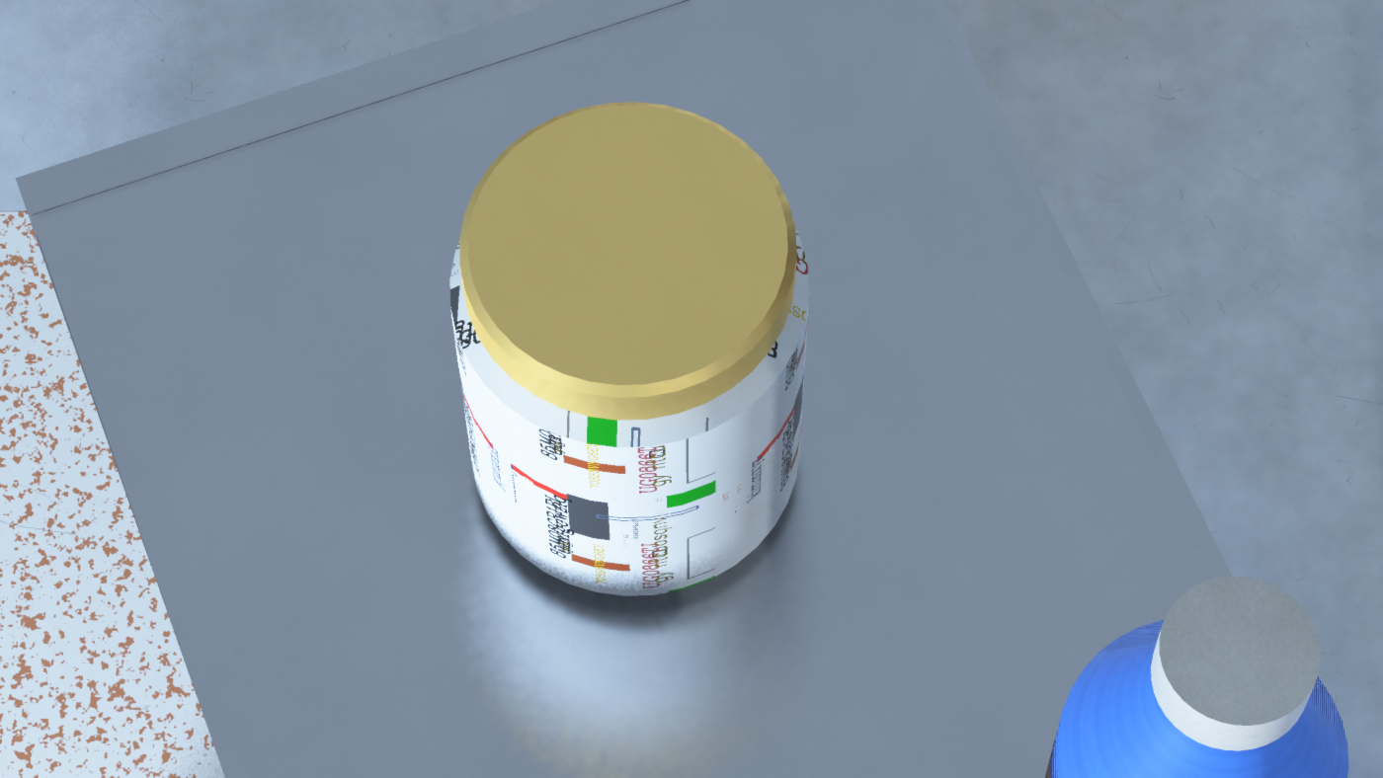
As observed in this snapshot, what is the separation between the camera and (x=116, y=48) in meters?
2.70

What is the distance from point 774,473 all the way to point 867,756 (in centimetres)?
7.1

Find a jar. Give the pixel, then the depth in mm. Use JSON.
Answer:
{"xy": [631, 347], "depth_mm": 749}

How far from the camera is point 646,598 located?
84.0 cm

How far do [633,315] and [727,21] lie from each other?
18.1 centimetres

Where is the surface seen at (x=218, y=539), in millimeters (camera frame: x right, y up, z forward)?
(-115, -37, 848)

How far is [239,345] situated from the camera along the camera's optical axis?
87.1 centimetres

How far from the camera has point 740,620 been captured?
0.84 meters

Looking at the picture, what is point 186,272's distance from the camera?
2.889 feet

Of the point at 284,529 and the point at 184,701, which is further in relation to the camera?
the point at 184,701

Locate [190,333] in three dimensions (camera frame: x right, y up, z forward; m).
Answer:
(-0.125, 0.014, 0.873)

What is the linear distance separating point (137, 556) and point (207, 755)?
0.10 metres

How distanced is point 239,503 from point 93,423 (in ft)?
2.62

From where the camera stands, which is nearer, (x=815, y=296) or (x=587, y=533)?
(x=587, y=533)

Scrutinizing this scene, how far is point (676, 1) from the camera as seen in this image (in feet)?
3.00

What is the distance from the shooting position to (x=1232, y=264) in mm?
2613

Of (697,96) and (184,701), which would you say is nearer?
(697,96)

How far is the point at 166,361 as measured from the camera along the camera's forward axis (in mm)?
869
